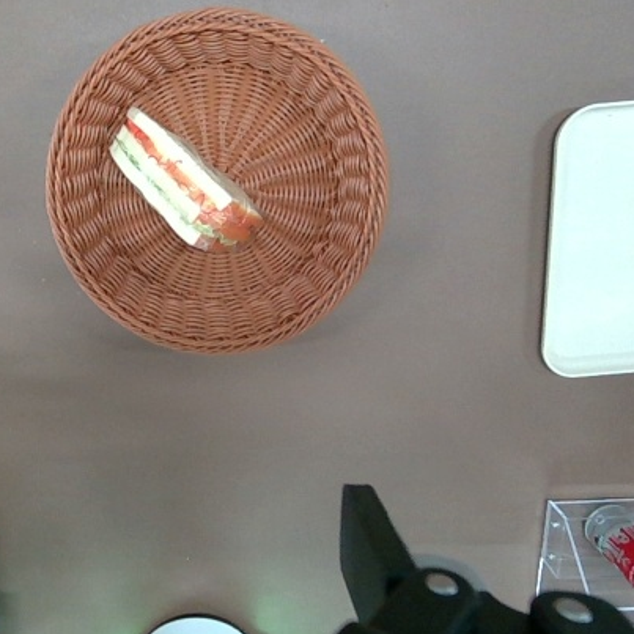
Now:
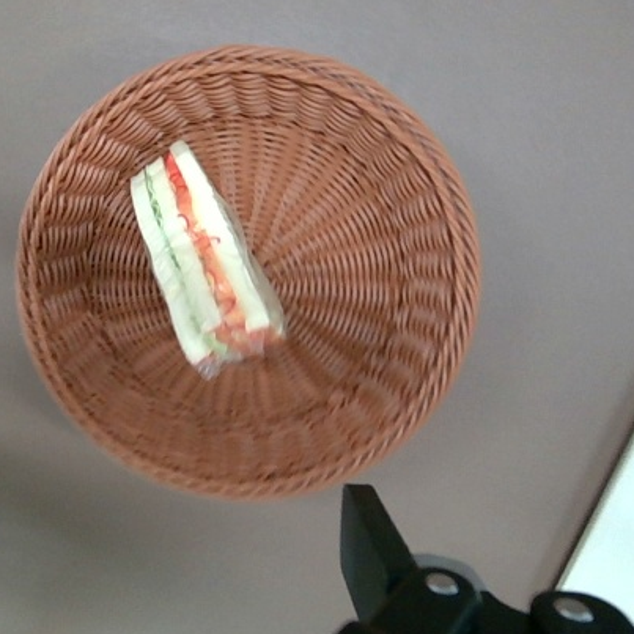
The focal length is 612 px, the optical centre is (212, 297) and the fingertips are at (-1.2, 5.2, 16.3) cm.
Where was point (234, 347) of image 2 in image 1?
[217, 228]
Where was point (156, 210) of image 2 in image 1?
[133, 160]
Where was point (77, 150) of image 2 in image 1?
[65, 142]
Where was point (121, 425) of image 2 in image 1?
[172, 324]
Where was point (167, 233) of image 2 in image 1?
[146, 172]
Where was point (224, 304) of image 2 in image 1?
[198, 199]
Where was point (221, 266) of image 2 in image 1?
[187, 177]
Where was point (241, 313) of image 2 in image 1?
[211, 200]
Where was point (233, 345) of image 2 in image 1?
[216, 225]
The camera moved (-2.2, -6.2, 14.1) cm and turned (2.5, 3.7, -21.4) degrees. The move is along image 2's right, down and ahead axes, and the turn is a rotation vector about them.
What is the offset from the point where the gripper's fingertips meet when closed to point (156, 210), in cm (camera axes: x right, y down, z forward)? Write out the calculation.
Same point in image 1: (133, 160)
Lens distortion: small
Corrected for the turn = (133, 160) rotated by (-2.5, -3.7, 21.4) degrees = (145, 160)
Shift in y = 160 - 210 = -50 px
Pixels from centre = 160 - 297 = -137 px
Depth = (focal length * move down - pixels from centre * move ahead) / shift = (612 * (-6.2) - (-137) * 14.1) / (-50) = (-3794.4 - (-1931.7)) / (-50) = -1862.7 / (-50) = 37.3 cm
Right of the camera = (x - centre x) * depth / focal length = (156 - 212) * 37.3 / 612 = -3.4 cm
Down from the camera = (y - centre y) * depth / focal length = (210 - 297) * 37.3 / 612 = -5.3 cm
Offset = (right, down, depth) - fingertips = (-3.4, -5.3, 37.3) - (-1.2, 5.2, 16.3) = (-2.2, -10.5, 21.0) cm
Between the fingers? no
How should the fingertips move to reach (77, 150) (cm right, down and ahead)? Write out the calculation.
Same point in image 1: (65, 142)
Lens distortion: small
Corrected for the turn = (65, 142) rotated by (-2.5, -3.7, 21.4) degrees = (88, 117)
Shift in y = 117 - 150 = -33 px
Pixels from centre = 117 - 297 = -180 px
Depth = (focal length * move down - pixels from centre * move ahead) / shift = (612 * (-6.2) - (-180) * 14.1) / (-33) = (-3794.4 - (-2538)) / (-33) = -1256.4 / (-33) = 38.1 cm
Right of the camera = (x - centre x) * depth / focal length = (77 - 212) * 38.1 / 612 = -8.4 cm
Down from the camera = (y - centre y) * depth / focal length = (150 - 297) * 38.1 / 612 = -9.2 cm
Offset = (right, down, depth) - fingertips = (-8.4, -9.2, 38.1) - (-1.2, 5.2, 16.3) = (-7.2, -14.4, 21.8) cm
Between the fingers? no
